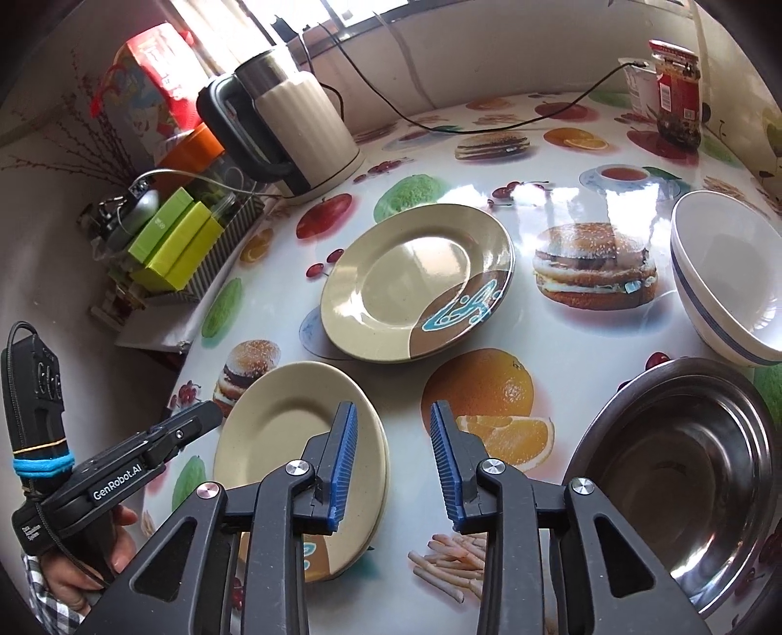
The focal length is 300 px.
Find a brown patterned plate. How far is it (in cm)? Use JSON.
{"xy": [430, 272], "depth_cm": 21.6}
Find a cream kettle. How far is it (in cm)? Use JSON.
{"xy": [270, 113], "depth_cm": 28.8}
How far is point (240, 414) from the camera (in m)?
0.21
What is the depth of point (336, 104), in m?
0.46
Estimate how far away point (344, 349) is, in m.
0.20
